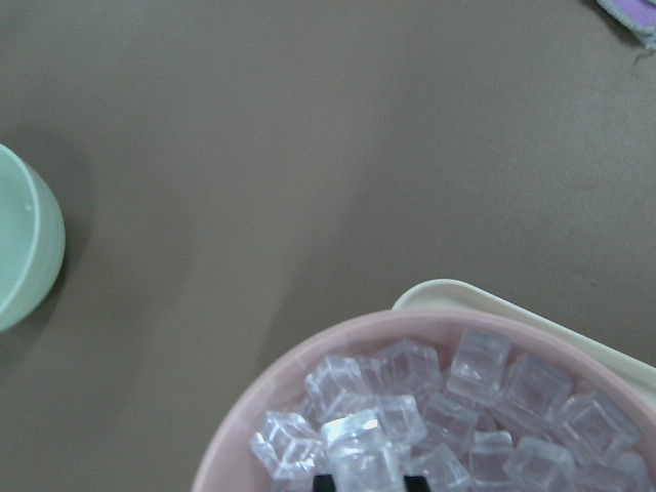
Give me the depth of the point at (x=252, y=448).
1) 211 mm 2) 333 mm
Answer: 1
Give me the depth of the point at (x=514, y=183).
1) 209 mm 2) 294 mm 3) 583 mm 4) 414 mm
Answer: 2
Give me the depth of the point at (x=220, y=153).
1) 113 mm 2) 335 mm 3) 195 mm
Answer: 2
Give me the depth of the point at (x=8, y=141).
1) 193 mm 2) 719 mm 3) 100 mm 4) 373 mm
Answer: 4
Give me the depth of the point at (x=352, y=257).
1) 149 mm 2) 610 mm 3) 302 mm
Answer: 3
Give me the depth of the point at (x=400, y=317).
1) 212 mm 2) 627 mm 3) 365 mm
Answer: 1
